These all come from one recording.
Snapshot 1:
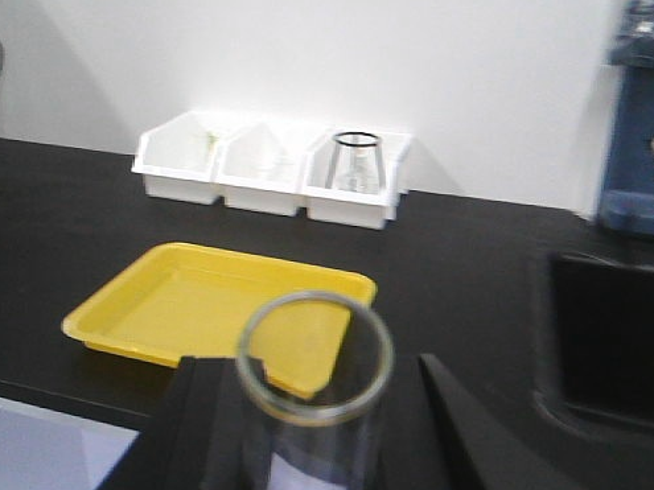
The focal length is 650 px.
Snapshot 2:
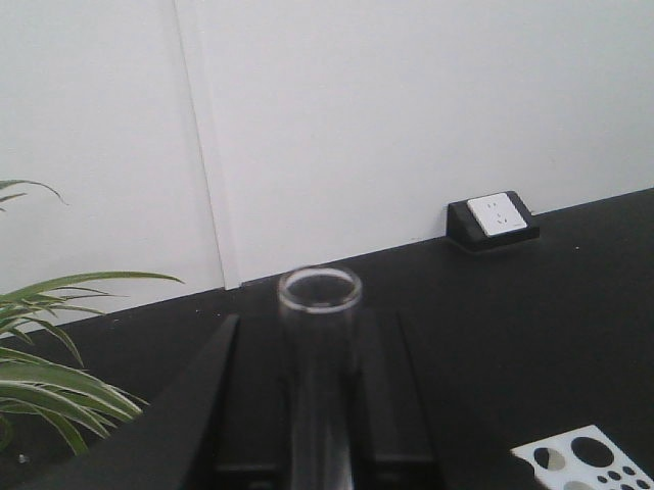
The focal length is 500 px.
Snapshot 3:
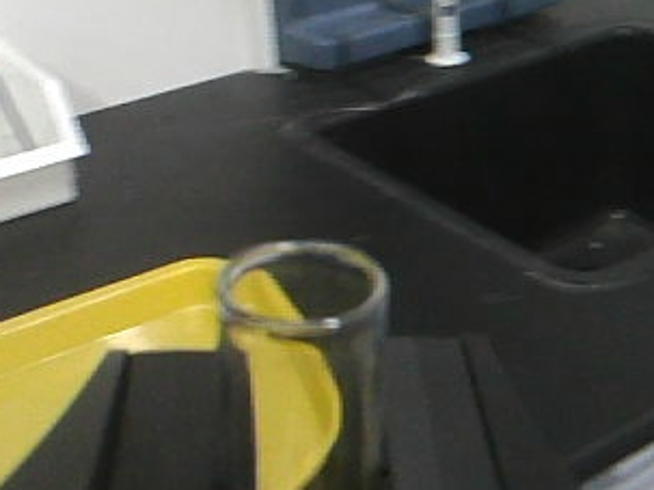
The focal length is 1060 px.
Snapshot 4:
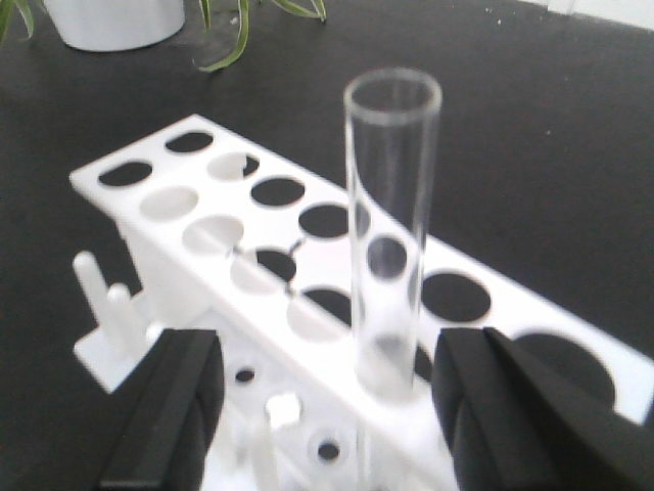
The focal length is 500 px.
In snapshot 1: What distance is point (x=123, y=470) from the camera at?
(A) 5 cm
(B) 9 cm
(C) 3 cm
B
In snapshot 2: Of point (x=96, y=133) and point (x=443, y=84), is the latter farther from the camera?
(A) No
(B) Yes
B
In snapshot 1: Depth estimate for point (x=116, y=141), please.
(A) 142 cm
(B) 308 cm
A
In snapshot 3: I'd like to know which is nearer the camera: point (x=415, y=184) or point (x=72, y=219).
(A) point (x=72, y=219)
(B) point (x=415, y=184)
A
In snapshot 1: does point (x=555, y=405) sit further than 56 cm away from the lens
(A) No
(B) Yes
B
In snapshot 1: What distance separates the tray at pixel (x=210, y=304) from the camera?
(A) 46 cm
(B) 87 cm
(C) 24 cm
B
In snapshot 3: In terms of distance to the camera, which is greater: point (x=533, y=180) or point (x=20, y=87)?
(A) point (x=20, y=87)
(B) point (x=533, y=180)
B
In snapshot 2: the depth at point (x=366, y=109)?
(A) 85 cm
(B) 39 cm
A
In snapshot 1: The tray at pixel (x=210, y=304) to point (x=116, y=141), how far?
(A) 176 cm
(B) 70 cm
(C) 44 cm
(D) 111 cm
B
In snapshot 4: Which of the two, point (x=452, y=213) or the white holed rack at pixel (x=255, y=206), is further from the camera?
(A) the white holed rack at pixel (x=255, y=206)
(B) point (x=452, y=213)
B
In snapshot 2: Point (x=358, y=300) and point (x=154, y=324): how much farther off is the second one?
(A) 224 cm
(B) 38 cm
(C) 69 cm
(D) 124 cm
C
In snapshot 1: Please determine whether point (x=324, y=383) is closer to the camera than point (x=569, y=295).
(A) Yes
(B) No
A
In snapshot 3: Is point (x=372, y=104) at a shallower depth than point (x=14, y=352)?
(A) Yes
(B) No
B
